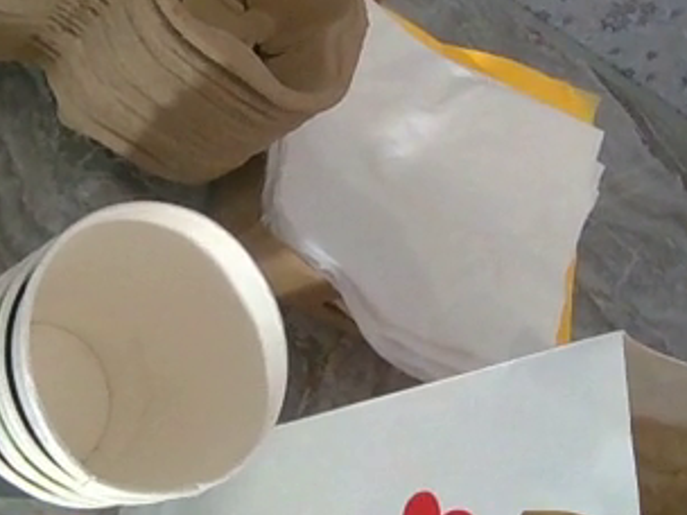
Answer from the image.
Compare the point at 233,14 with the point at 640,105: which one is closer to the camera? the point at 233,14
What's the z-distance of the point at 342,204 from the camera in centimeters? 46.6 centimeters
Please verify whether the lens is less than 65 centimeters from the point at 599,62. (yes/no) no
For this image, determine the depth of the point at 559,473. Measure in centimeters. 20.5 centimeters
